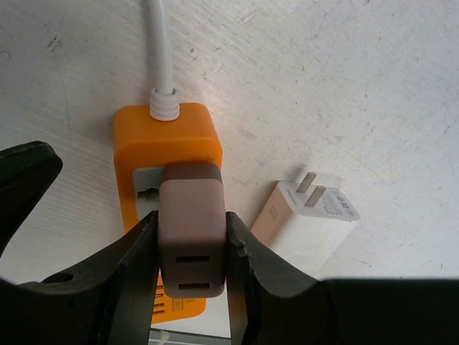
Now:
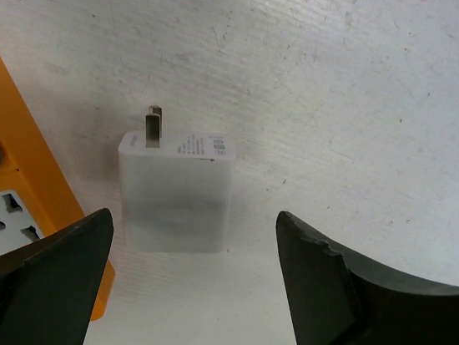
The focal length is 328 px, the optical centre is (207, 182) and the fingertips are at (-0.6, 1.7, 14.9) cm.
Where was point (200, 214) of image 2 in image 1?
[319, 251]
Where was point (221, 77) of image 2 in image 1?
[355, 154]
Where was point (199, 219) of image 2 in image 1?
[317, 253]
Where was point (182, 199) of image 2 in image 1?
[316, 242]
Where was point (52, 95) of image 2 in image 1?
[232, 151]
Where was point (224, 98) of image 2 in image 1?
[349, 166]
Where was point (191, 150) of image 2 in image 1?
[333, 211]
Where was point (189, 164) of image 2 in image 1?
[332, 222]
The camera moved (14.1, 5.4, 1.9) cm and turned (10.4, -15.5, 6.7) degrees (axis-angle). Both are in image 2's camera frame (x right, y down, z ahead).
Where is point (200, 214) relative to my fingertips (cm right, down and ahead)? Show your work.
In image 1: (319, 251)
Lens distortion: small
Corrected for the turn = (319, 251) rotated by (-10.4, 15.5, -6.7) degrees = (456, 310)
Parallax in x = 456 - 200 = 256 px
Pixels from centre = 456 - 207 = 249 px
Depth = (focal length × move right - pixels from centre × move ahead) / parallax = (328 × 14.1 - 249 × 1.9) / 256 = (4624.8 - 473.1) / 256 = 4151.7 / 256 = 16.2 cm
Right of the camera = (x - centre x) × depth / focal length = (200 - 207) × 16.2 / 328 = -0.3 cm
Down from the camera = (y - centre y) × depth / focal length = (214 - 182) × 16.2 / 328 = 1.6 cm
From the fingertips = (right, down, depth) - fingertips = (-0.3, 1.6, 16.2) - (-0.6, 1.7, 14.9) = (0.3, -0.1, 1.3) cm
If I closed now, would that point be between the fingertips? maybe
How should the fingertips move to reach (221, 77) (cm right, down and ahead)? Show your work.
In image 1: (355, 154)
Lens distortion: small
Corrected for the turn = (355, 154) rotated by (-10.4, 15.5, -6.7) degrees = (477, 188)
Parallax in x = 477 - 221 = 256 px
Pixels from centre = 477 - 207 = 270 px
Depth = (focal length × move right - pixels from centre × move ahead) / parallax = (328 × 14.1 - 270 × 1.9) / 256 = (4624.8 - 513) / 256 = 4111.8 / 256 = 16.1 cm
Right of the camera = (x - centre x) × depth / focal length = (221 - 207) × 16.1 / 328 = 0.7 cm
Down from the camera = (y - centre y) × depth / focal length = (77 - 182) × 16.1 / 328 = -5.2 cm
From the fingertips = (right, down, depth) - fingertips = (0.7, -5.2, 16.1) - (-0.6, 1.7, 14.9) = (1.3, -6.9, 1.2) cm
If I closed now, would that point be between the fingertips? no
